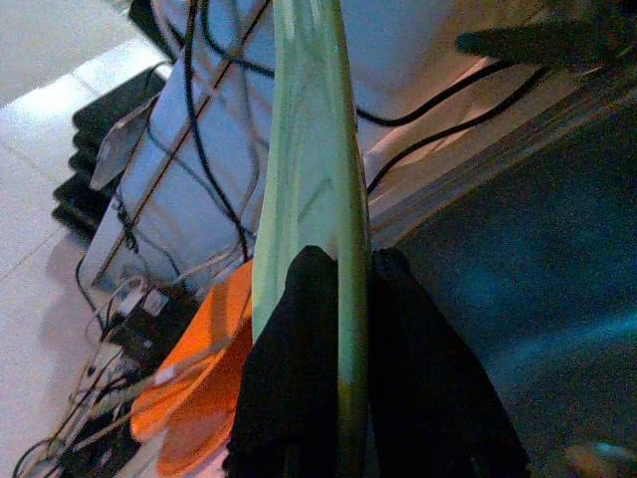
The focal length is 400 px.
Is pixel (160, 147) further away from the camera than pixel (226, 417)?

Yes

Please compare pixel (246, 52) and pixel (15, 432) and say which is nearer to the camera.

Pixel (246, 52)

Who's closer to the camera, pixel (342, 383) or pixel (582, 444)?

Pixel (342, 383)

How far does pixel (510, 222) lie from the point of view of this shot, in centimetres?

28.0cm

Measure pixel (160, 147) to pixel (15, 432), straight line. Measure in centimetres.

59.3cm

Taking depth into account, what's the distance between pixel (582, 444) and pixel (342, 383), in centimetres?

31.5cm

